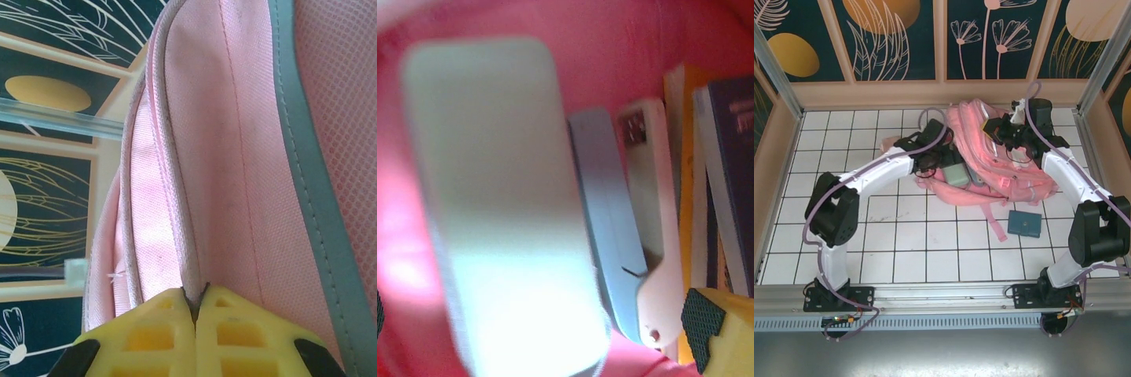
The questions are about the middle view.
Query: Is the separation between the pale green rounded case seen at (498, 203) and the tool tip below 3 in?
[A] Yes
[B] No
Result: A
